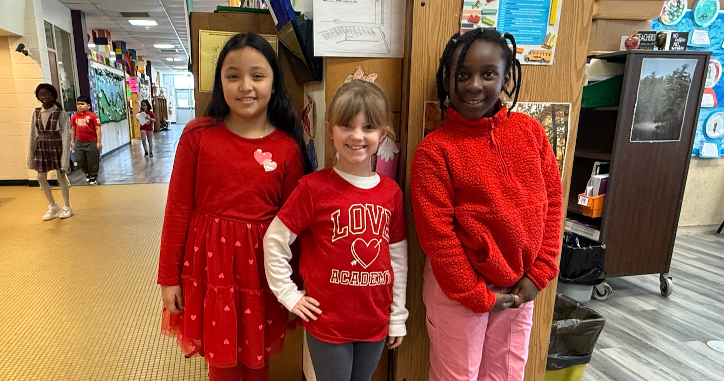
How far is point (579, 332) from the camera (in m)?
1.686
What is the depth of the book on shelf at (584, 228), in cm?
292.6
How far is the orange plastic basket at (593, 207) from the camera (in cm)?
275.4
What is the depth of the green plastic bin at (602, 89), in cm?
278.7
